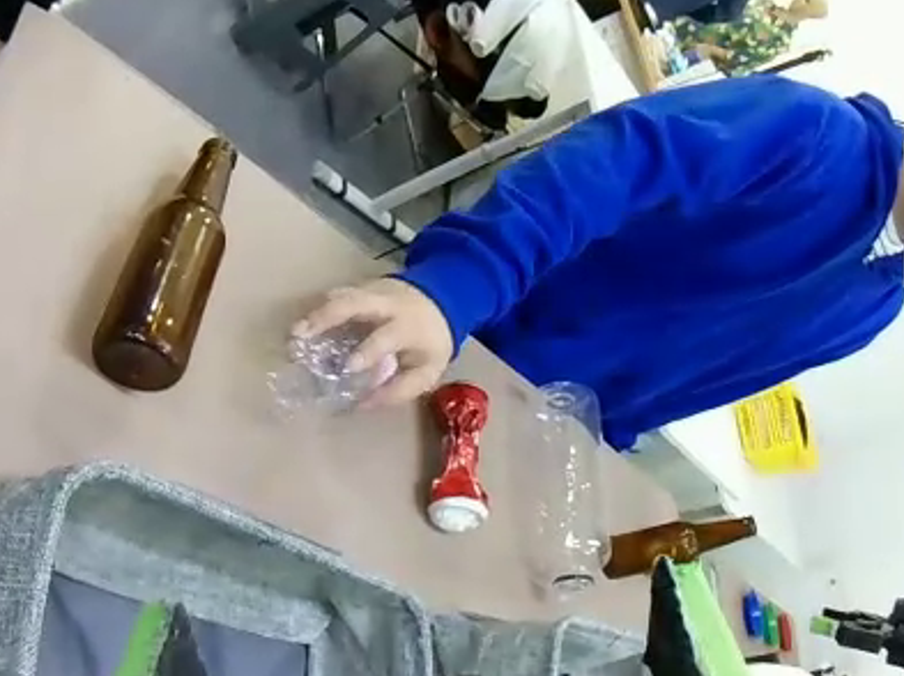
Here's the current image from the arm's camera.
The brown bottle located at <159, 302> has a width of 52 millimetres.
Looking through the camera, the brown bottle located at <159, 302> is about 451 millimetres away.
